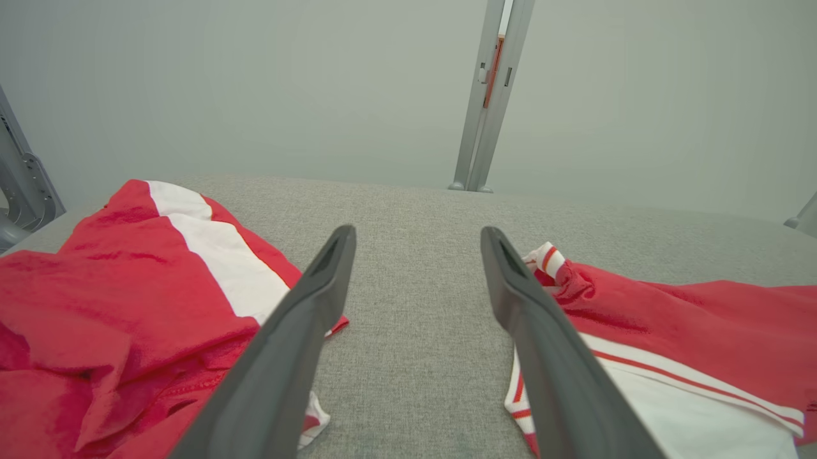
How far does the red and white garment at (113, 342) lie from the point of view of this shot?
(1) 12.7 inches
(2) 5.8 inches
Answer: 2
